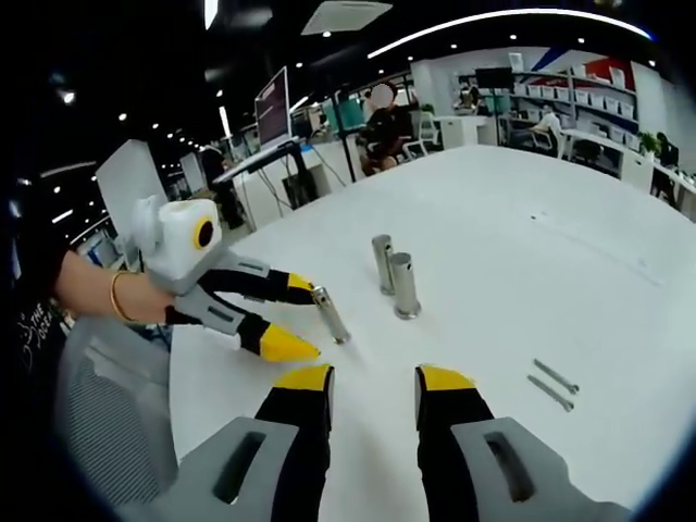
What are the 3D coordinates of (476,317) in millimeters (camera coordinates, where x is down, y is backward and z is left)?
(48, -198, -109)

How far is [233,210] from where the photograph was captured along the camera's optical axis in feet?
10.311

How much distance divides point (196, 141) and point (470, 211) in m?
5.570

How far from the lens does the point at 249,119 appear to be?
382.3cm

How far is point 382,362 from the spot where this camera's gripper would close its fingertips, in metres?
0.066

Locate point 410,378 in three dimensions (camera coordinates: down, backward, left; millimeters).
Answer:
(91, -167, -39)

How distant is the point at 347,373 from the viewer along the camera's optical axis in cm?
18.5

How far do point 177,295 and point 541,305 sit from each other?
0.337 metres

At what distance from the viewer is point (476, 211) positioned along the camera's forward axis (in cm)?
35.6

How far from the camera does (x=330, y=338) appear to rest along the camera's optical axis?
22.2 centimetres

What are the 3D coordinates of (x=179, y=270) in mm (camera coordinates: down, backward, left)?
(3, -137, 139)

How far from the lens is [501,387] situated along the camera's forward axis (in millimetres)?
136

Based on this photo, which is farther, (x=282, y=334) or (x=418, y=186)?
(x=418, y=186)

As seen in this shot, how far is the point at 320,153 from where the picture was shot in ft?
6.269

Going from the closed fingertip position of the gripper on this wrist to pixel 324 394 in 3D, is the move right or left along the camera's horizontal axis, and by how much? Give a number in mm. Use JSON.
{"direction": "left", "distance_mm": 19}

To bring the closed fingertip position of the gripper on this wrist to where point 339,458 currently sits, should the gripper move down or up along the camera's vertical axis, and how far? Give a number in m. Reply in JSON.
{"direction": "down", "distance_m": 0.077}

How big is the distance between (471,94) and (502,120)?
752mm

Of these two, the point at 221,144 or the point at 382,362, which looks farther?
the point at 221,144

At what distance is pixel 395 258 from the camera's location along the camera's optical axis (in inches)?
7.55

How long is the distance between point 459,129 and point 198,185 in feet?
16.668

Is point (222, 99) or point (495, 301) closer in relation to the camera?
point (495, 301)

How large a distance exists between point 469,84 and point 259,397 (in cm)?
507.7

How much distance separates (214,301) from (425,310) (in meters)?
0.196

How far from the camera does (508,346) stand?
16.2 cm

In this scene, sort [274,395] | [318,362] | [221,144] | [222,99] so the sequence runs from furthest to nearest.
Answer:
[221,144] > [222,99] > [318,362] > [274,395]

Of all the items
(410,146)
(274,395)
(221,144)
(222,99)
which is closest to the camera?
(274,395)

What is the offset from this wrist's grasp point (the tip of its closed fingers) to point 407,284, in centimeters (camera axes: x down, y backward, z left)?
(-4.6, -7.1, -3.5)
